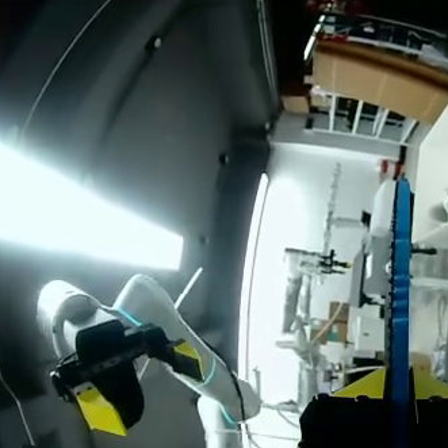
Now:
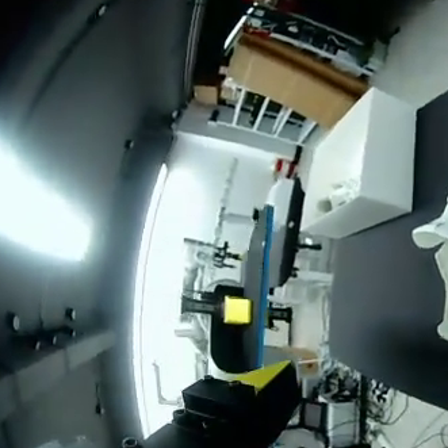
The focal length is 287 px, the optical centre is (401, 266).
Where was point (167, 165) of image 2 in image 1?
[267, 176]
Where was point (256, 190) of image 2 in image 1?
[363, 193]
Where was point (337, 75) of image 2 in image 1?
[428, 70]
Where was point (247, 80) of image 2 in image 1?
[335, 86]
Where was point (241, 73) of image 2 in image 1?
[327, 80]
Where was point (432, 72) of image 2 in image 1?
out of view
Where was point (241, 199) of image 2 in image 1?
[348, 203]
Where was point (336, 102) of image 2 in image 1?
[433, 97]
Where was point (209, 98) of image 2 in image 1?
[299, 107]
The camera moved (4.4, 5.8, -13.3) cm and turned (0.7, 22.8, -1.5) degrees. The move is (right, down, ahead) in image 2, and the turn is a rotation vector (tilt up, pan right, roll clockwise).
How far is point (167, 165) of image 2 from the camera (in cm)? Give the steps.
In image 1: (267, 176)
Lens distortion: too large to triangulate
Depth by eye: about 357.7 cm
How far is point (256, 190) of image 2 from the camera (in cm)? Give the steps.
In image 1: (363, 193)
Lens distortion: too large to triangulate
Depth by eye: about 467.7 cm
